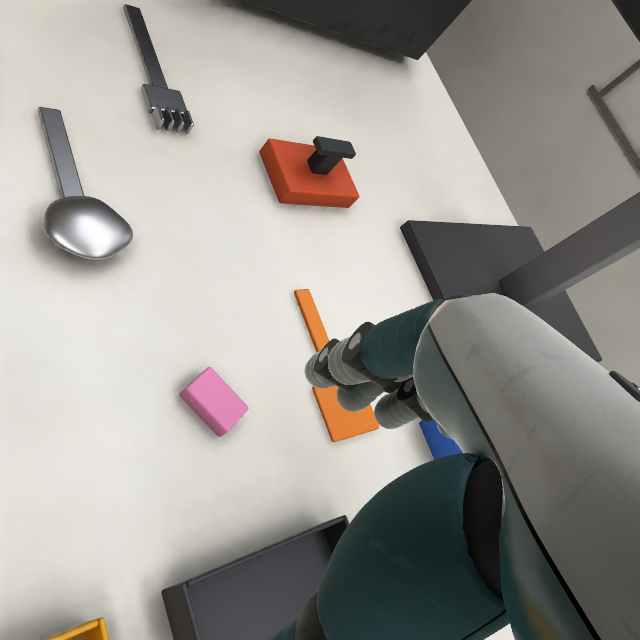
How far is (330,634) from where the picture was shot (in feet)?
0.355

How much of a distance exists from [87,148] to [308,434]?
0.884 feet

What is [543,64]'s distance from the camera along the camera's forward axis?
227.7 cm

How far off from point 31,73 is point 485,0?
2499mm

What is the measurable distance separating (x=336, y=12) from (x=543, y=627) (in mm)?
730

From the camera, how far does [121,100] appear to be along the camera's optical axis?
47.2 cm

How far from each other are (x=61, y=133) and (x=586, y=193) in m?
2.171

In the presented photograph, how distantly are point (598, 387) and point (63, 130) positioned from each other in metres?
0.424

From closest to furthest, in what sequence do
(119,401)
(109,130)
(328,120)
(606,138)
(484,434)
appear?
(484,434), (119,401), (109,130), (328,120), (606,138)

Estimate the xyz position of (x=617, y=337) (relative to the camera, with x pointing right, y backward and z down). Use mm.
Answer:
(1110, -2150, 65)

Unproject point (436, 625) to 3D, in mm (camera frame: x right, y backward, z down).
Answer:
(19, -94, 50)

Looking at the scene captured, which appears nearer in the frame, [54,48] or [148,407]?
[148,407]

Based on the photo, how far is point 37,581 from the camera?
11.38 inches

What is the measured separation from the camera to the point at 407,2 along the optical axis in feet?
2.323

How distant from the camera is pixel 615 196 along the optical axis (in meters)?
2.115

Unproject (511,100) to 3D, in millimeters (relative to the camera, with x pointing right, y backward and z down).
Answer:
(794, -2389, -910)

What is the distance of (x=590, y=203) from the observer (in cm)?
218.4

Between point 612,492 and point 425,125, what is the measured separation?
0.760 metres

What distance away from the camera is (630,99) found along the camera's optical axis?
2052mm

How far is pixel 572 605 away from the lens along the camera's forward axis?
0.070 meters

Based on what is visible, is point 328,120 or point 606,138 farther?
point 606,138

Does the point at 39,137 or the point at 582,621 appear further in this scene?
the point at 39,137

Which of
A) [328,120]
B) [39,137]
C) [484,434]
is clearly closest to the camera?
[484,434]
